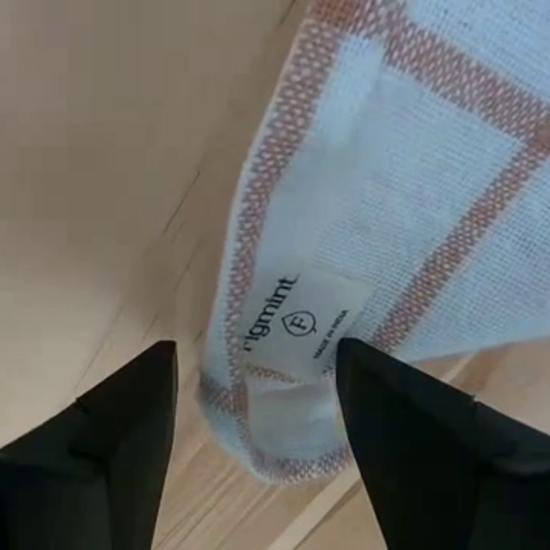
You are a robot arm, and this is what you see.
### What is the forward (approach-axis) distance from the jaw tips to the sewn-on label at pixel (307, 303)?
about 0.006m

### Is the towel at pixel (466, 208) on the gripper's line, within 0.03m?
no

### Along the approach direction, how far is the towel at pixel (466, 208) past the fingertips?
about 0.007m

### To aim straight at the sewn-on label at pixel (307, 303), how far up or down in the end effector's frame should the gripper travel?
0.013m up

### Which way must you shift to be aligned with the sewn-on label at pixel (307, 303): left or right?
right

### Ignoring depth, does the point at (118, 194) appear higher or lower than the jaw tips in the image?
higher

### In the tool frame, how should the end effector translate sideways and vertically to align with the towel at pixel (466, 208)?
0.043m right, 0.034m up

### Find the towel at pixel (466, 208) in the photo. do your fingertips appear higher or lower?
lower

